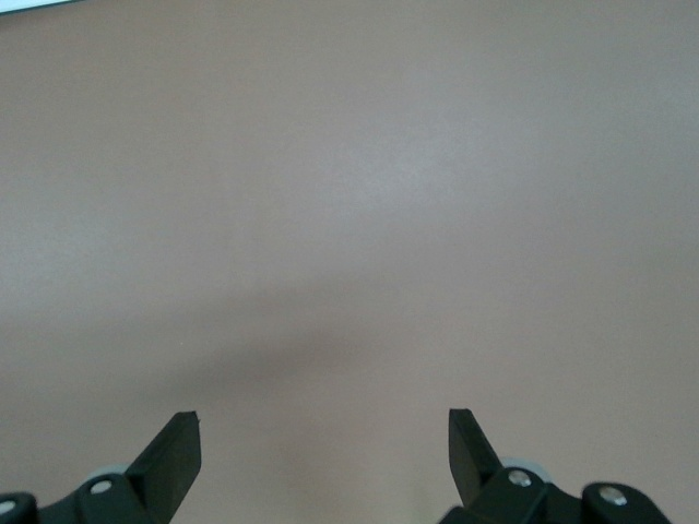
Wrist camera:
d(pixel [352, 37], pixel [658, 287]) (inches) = 22.9
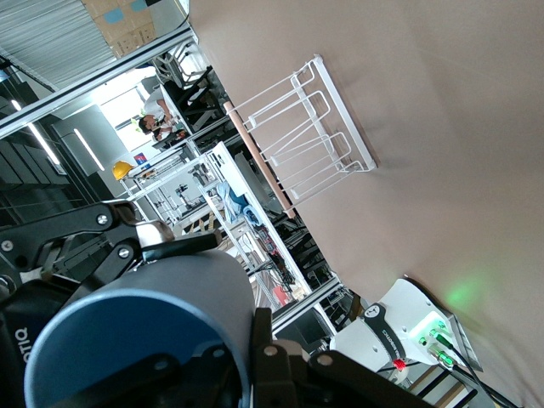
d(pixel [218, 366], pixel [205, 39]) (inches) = 50.9
